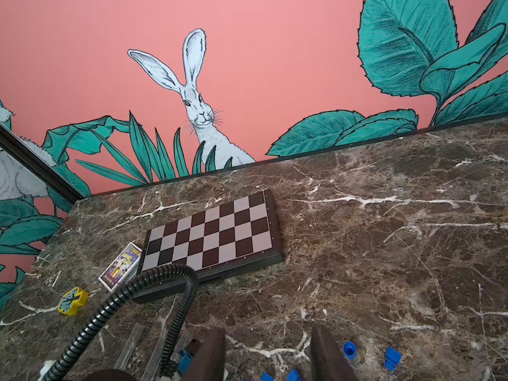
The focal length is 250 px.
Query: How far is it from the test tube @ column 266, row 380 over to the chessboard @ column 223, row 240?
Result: 21.2 centimeters
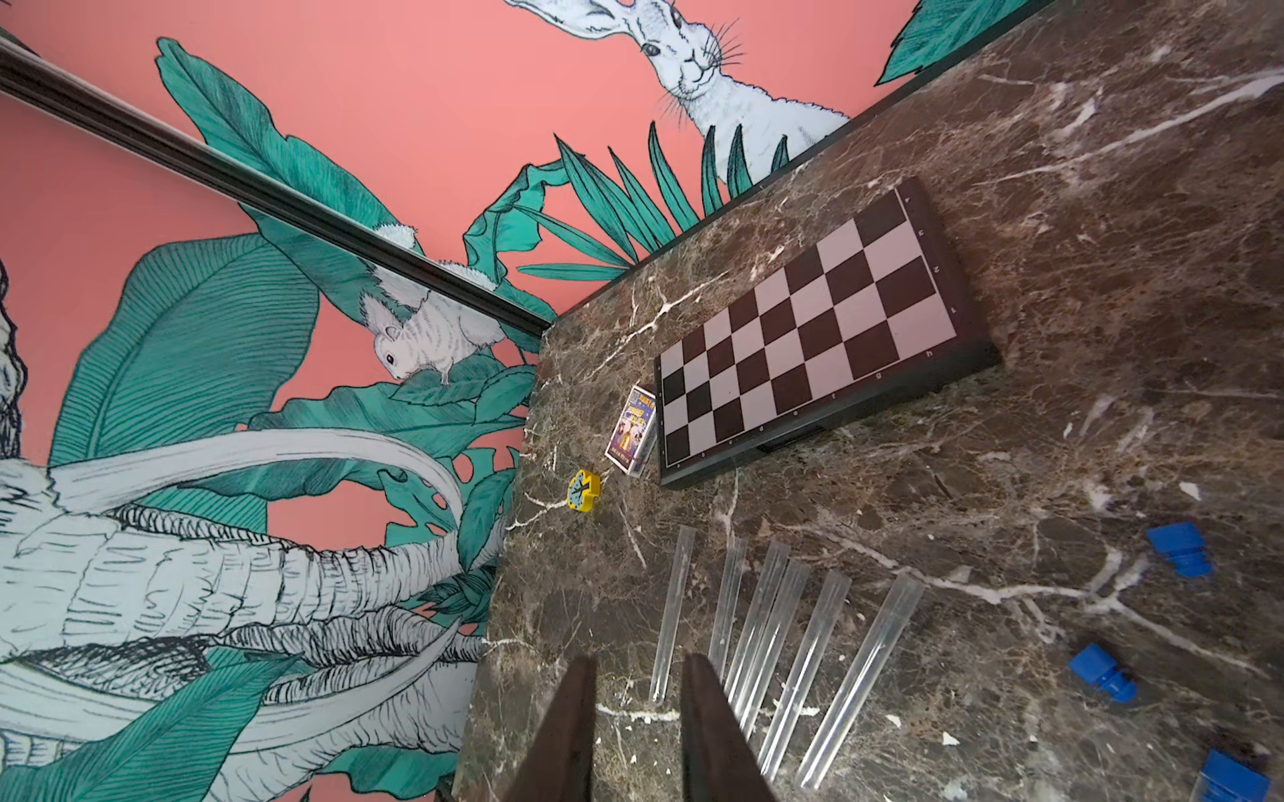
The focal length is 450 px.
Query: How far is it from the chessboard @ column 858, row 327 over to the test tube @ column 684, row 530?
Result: 22.7 centimeters
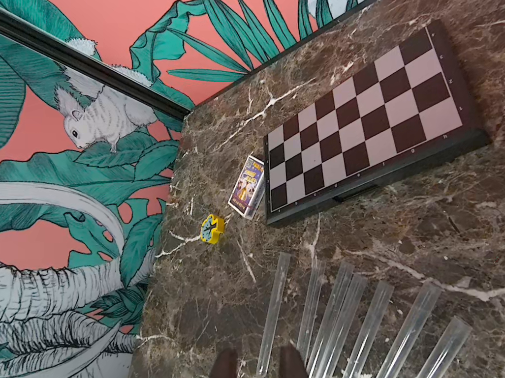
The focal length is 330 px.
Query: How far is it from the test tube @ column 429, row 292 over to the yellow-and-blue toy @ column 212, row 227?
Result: 37.9 centimeters
